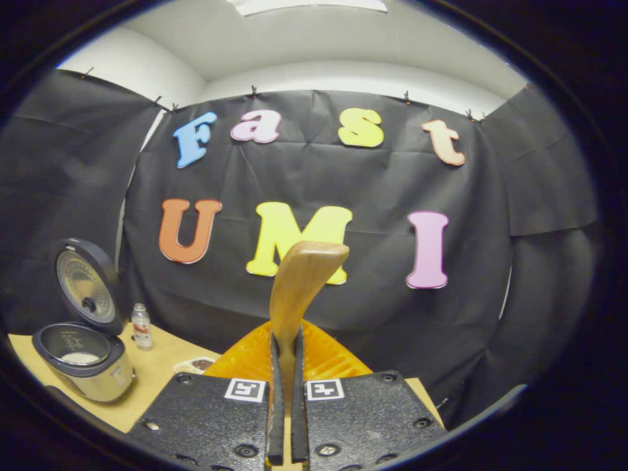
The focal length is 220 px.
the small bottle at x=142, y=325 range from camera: 41.7 centimeters
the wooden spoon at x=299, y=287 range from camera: 9.1 centimeters
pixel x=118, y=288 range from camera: 25.8 centimeters
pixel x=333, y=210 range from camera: 72.1 centimeters
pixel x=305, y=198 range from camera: 74.0 centimeters
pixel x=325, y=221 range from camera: 71.6 centimeters
